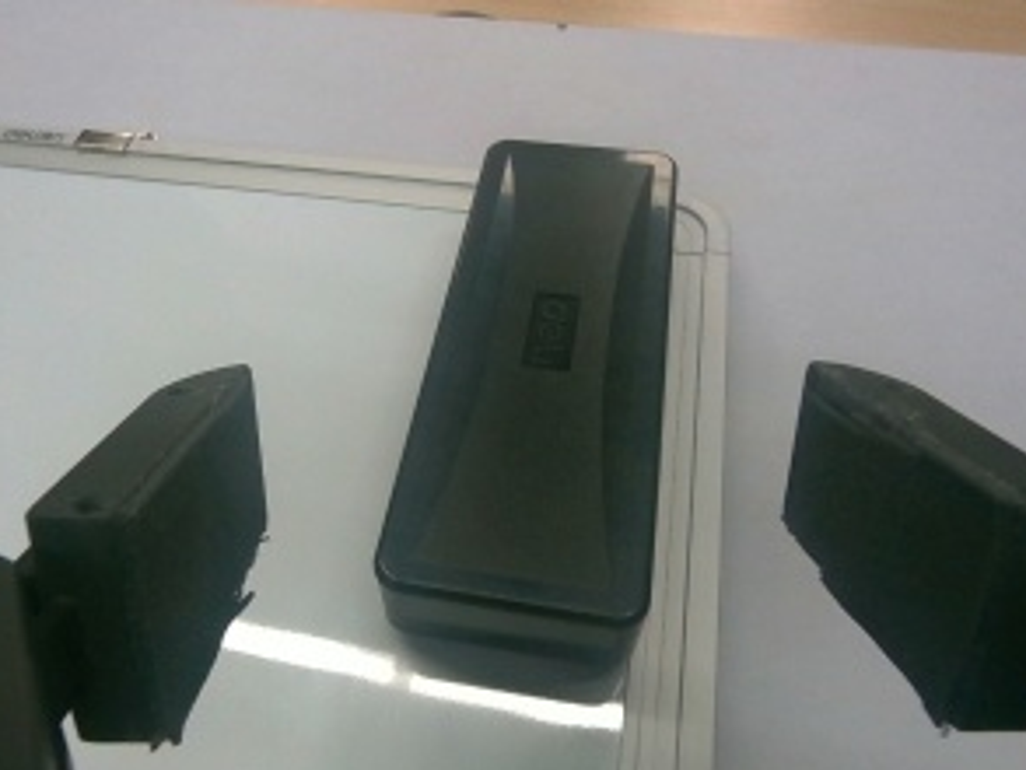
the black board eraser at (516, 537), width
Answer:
4.9 cm
